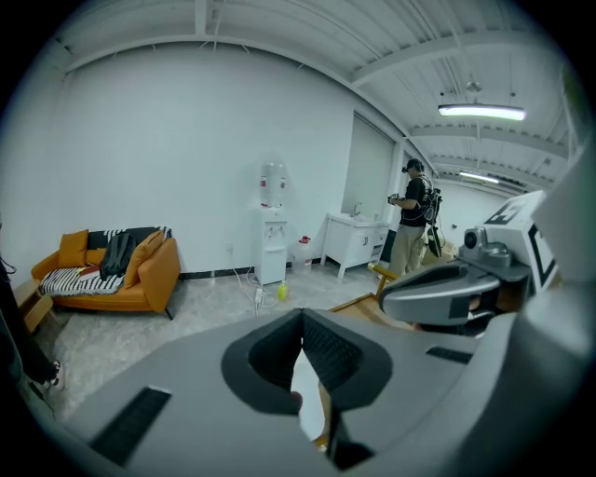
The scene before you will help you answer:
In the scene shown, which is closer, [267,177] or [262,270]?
[267,177]

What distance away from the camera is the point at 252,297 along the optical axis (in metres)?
1.294

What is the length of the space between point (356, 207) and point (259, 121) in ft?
5.618

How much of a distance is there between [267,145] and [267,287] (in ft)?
5.000

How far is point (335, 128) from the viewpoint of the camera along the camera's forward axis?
1.566 metres

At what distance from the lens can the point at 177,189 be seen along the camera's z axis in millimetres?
1041

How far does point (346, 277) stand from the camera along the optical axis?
189.9cm

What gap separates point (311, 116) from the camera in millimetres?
1374

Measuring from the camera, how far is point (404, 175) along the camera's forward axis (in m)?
2.894

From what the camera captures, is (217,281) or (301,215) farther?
(301,215)

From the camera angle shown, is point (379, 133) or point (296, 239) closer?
point (296, 239)

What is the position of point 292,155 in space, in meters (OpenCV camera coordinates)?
(-0.067, -0.955, 1.448)

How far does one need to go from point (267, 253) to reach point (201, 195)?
880mm

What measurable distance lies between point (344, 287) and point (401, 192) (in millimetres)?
3054

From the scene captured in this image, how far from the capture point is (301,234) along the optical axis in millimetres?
1836

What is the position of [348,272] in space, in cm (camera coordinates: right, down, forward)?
(75.7, 50.2, 203.2)

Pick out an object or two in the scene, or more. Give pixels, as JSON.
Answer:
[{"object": "person", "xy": [410, 218]}, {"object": "white slipper", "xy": [307, 401]}]

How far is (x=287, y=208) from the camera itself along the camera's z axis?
64.06 inches
